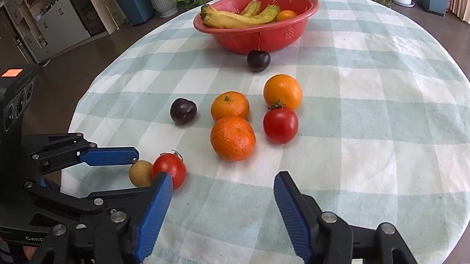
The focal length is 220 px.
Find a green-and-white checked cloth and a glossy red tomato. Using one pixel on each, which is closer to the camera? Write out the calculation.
Green-and-white checked cloth: pixel (391, 140), depth: about 15.1 cm
Glossy red tomato: pixel (171, 162), depth: about 17.4 cm
Compare the depths: 15.1 < 17.4
Closer to the camera: green-and-white checked cloth
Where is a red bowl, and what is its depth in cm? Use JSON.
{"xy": [272, 36], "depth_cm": 24.9}
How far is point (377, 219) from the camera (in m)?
0.114
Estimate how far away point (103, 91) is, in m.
0.358
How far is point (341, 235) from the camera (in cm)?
6.3
